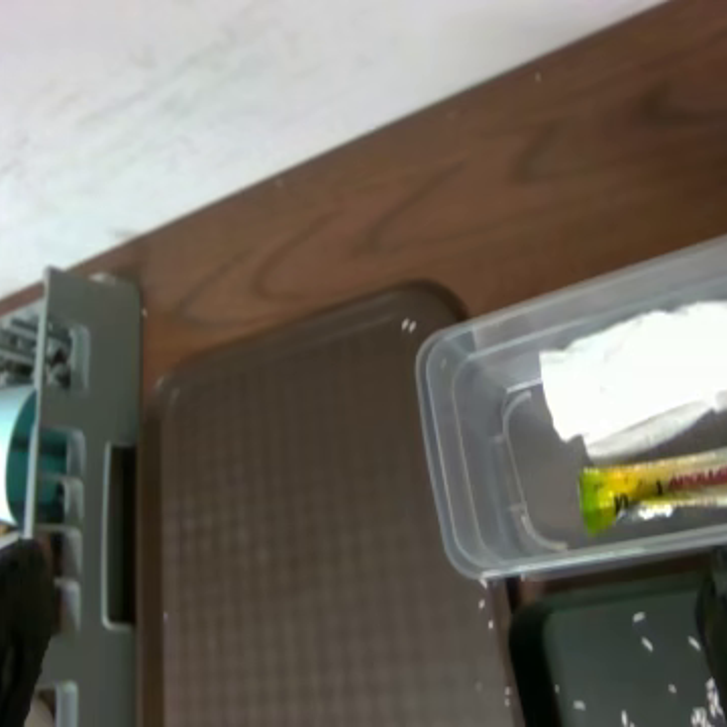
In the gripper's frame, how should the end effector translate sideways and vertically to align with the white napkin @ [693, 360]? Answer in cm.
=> right: 17.9, down: 7.9
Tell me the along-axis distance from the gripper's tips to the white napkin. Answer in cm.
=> 25.9
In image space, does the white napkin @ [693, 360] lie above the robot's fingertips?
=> yes
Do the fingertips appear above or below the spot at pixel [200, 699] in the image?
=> above
